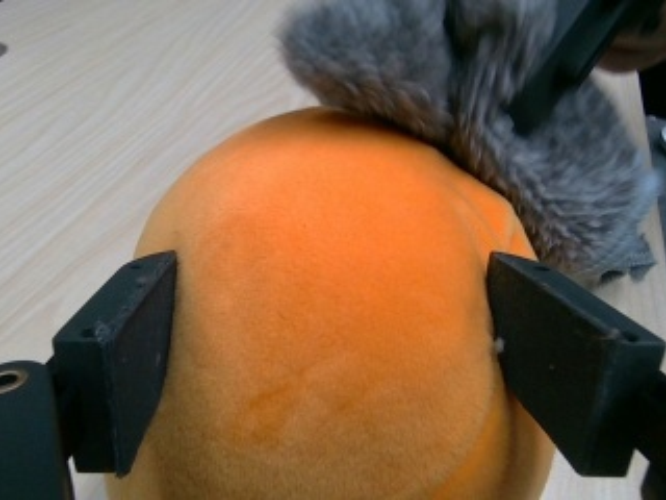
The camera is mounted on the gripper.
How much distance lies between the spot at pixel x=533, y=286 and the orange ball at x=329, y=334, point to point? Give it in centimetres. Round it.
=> roughly 4 cm
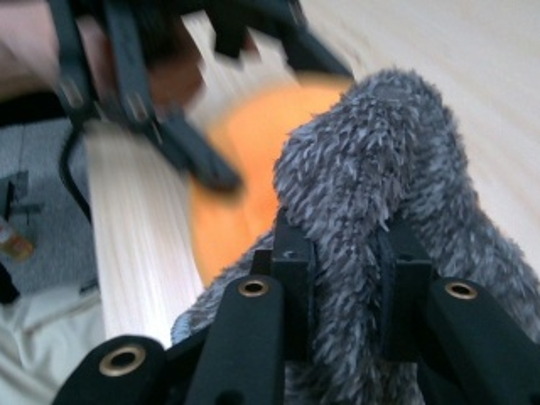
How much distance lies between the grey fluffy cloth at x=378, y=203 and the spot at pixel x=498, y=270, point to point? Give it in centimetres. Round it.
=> roughly 3 cm
